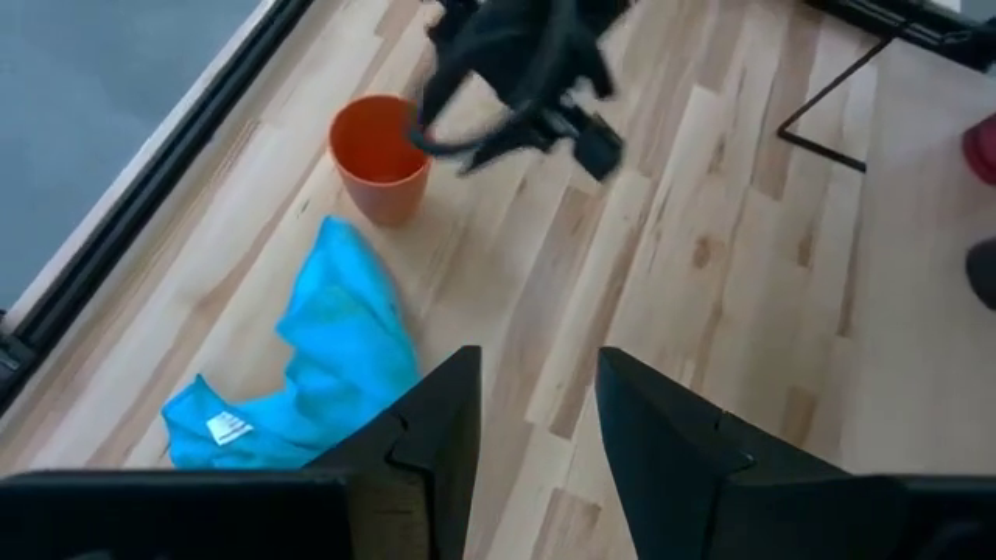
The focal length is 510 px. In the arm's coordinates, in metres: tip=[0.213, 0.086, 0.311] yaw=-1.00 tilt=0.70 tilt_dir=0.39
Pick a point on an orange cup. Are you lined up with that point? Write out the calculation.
Orange cup: pixel (382, 156)
Where the gripper would land if lowered straight down: (455, 439)
Gap right in the picture ≈ -0.075 m
Gap up in the picture ≈ 0.237 m
Picture right, in the arm's axes = (cos(yaw), sin(yaw)) = (cos(-1.00), sin(-1.00)) = (0.540, -0.841)
Picture up, in the arm's axes = (-sin(yaw), cos(yaw)) = (0.841, 0.540)
Move = gap right * picture right + gap up * picture up = -0.075 * (0.540, -0.841) + 0.237 * (0.841, 0.540) = (0.159, 0.191) m
Goal = tip + move = (0.213, 0.086) + (0.159, 0.191) = (0.372, 0.277) m
Length of the move = sqrt(0.159^2 + 0.191^2) = 0.249 m
Lined up (within 0.02 m)? 0.249 >= 0.02, so no
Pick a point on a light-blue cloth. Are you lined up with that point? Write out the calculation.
Light-blue cloth: pixel (319, 366)
Where the gripper would land if lowered straight down: (455, 439)
Gap right in the picture ≈ -0.107 m
Gap up in the picture ≈ 0.051 m
Picture right, in the arm's axes = (cos(yaw), sin(yaw)) = (cos(-1.00), sin(-1.00)) = (0.540, -0.841)
Picture up, in the arm's axes = (-sin(yaw), cos(yaw)) = (0.841, 0.540)
Move = gap right * picture right + gap up * picture up = -0.107 * (0.540, -0.841) + 0.051 * (0.841, 0.540) = (-0.015, 0.118) m
Goal = tip + move = (0.213, 0.086) + (-0.015, 0.118) = (0.198, 0.204) m
Length of the move = sqrt((-0.015)^2 + 0.118^2) = 0.119 m
Lined up (within 0.02 m)? 0.119 >= 0.02, so no
